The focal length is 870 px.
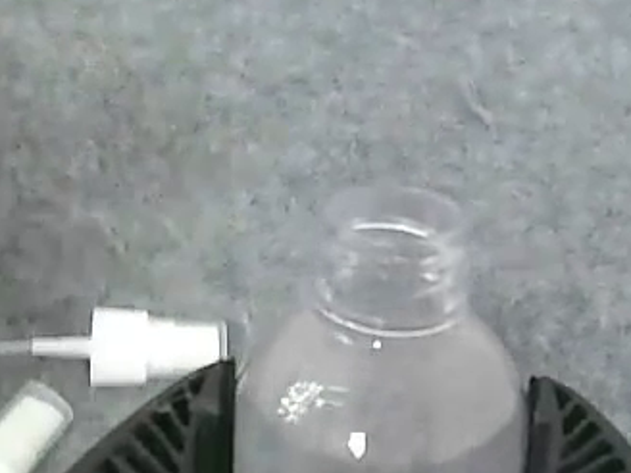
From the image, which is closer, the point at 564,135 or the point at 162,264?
the point at 162,264

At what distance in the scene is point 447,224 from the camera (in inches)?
12.72

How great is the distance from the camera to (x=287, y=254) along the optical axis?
31.5 cm

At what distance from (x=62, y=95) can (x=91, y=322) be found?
9.7 cm

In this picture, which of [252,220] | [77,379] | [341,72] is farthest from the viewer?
[341,72]

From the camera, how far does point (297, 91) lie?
355 millimetres

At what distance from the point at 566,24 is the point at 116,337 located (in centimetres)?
25.1

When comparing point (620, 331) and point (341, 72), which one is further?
point (341, 72)

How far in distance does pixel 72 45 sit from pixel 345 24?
0.11 m

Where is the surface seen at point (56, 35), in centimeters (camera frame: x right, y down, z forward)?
(-10.3, -8.0, 35.5)

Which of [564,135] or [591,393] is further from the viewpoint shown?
[564,135]

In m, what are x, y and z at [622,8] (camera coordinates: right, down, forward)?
(0.145, -0.108, 0.405)

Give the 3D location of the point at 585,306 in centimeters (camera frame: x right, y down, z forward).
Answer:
(10.0, 2.6, 31.7)

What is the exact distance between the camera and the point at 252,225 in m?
0.32

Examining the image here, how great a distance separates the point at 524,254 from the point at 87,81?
0.596 ft

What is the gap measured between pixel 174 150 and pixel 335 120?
65mm

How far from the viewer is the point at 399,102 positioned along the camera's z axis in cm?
35.8

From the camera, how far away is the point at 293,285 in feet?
1.01

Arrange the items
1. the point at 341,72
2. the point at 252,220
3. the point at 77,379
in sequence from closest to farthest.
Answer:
the point at 77,379, the point at 252,220, the point at 341,72

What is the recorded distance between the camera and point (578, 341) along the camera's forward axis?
0.31 meters

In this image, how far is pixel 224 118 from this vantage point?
34.4 centimetres

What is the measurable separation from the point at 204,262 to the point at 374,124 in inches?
3.66

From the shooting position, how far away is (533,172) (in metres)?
0.35
